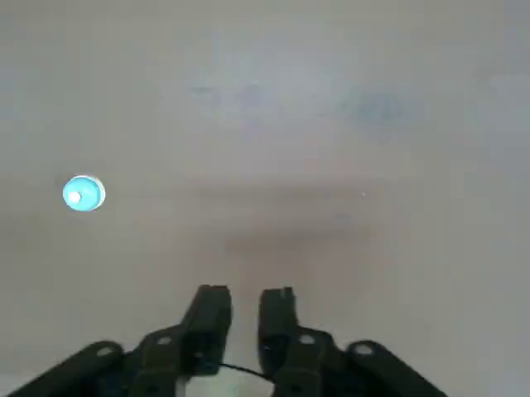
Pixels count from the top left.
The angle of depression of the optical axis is 78°.
